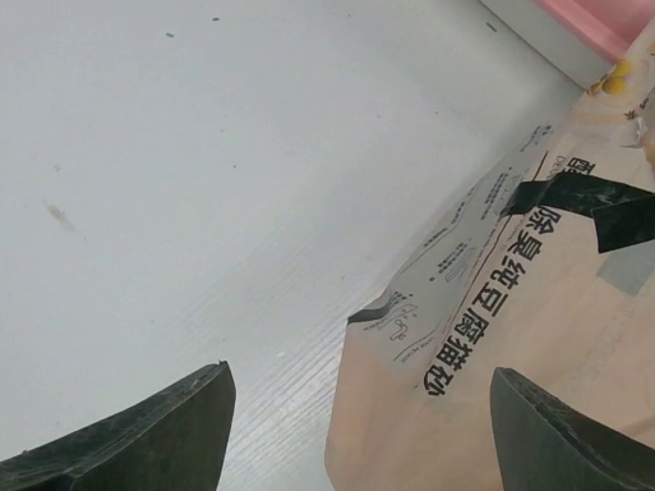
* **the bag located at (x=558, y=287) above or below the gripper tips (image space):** above
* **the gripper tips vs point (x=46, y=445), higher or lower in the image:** higher
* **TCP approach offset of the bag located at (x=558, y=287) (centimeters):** 6.5
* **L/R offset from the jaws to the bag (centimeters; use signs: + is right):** 7.4
